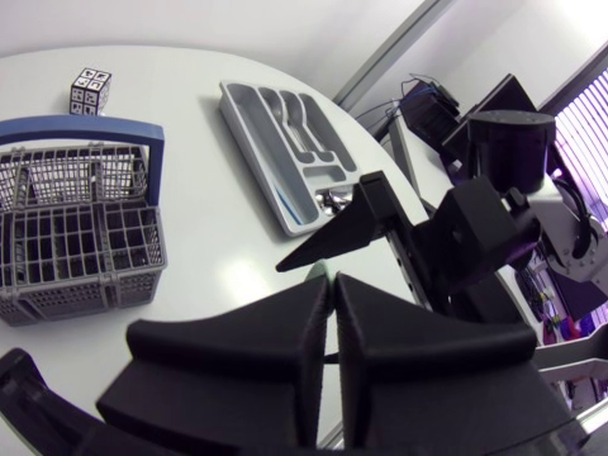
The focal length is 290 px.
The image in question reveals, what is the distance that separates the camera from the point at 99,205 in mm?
218

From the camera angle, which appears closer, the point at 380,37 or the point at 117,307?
the point at 117,307

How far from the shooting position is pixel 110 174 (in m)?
0.249

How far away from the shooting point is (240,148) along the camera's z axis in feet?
1.769

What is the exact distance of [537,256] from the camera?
135.8cm

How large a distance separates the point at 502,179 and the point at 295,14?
0.854 meters

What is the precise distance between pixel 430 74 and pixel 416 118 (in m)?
0.672

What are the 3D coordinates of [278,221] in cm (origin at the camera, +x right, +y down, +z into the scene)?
(-4.5, -1.2, 50.0)

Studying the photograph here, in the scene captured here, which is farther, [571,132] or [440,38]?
[571,132]

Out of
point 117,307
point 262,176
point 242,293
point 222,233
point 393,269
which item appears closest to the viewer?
point 117,307

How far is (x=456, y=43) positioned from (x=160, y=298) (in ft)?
6.327

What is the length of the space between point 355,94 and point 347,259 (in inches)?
24.81

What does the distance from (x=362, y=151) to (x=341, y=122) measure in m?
0.123

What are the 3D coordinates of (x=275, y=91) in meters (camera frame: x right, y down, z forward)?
(-0.072, -0.317, 0.618)

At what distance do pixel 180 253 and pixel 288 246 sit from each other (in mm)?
184

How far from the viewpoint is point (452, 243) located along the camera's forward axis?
0.151 metres

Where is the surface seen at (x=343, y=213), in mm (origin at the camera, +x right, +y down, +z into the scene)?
(28, -10, 200)

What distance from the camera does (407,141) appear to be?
1.118 metres

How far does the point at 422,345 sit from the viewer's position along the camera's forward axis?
40 mm

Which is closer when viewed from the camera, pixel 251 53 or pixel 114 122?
pixel 114 122

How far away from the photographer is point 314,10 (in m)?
0.734

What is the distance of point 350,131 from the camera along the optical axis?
2.802 feet

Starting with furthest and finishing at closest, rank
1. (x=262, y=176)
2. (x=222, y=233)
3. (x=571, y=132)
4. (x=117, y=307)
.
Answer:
(x=571, y=132), (x=262, y=176), (x=222, y=233), (x=117, y=307)
